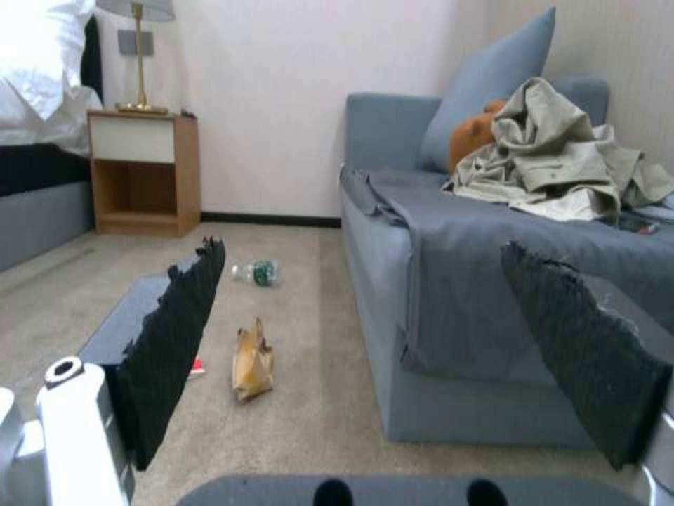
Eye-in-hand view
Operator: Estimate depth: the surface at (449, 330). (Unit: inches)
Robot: It's roughly 20.5 in from the lens.
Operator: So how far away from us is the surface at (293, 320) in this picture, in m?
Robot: Estimated at 1.030 m.
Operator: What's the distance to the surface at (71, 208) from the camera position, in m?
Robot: That's 1.540 m.
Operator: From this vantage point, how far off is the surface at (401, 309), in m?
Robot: 0.535 m from the camera.
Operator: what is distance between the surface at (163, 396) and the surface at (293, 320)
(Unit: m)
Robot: 0.964 m
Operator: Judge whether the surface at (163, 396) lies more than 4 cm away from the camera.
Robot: yes
